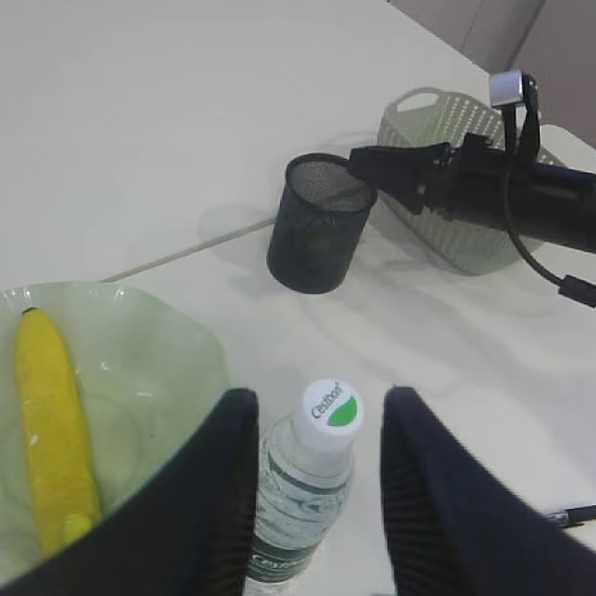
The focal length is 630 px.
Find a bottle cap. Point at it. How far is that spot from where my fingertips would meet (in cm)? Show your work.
Where the fingertips would meet: at (320, 434), depth ≈ 12.0 cm
Bottle cap: at (326, 417), depth ≈ 28.9 cm
Ahead = object depth - fingertip depth = 28.9 - 12.0 = 16.9 cm
Right of the fingertips ≈ 0.6 cm
Down from the fingertips ≈ 3.7 cm
Straight-line distance = √(ahead² + right² + down²) = √(16.9² + 0.6² + 3.7²) = 17.3 cm
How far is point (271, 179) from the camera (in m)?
0.700
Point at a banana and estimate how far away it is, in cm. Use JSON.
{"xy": [56, 436], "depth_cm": 39.4}
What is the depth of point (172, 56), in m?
0.831
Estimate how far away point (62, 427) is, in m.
0.399
